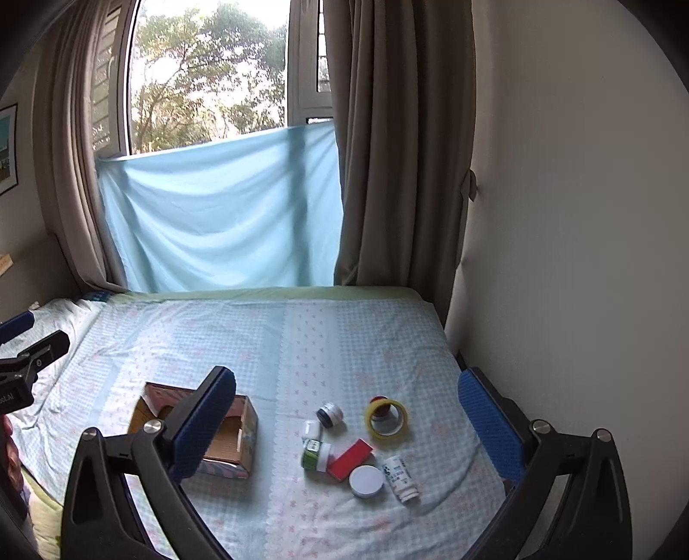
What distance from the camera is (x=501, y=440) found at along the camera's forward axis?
72mm

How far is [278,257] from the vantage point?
3.978 ft

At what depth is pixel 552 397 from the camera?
1.534 feet

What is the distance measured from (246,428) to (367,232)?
72.7 cm

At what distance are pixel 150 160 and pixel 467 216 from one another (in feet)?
4.587

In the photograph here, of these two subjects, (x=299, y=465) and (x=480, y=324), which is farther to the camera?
(x=480, y=324)

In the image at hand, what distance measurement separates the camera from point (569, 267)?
43.4 cm

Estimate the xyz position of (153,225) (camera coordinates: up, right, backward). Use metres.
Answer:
(0.353, -0.966, -1.045)

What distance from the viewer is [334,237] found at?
117.5 centimetres

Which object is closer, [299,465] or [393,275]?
[299,465]

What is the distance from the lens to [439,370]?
72.1 cm

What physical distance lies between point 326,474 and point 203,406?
1.777 ft

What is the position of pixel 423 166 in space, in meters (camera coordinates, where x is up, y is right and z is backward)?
(0.448, 0.275, -0.816)

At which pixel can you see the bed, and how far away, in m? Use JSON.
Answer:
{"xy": [301, 336], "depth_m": 0.833}

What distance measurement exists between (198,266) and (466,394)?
136.4 centimetres

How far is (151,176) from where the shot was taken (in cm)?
90.7

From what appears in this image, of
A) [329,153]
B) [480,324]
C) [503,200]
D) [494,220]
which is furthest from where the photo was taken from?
[329,153]

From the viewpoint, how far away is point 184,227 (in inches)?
42.30
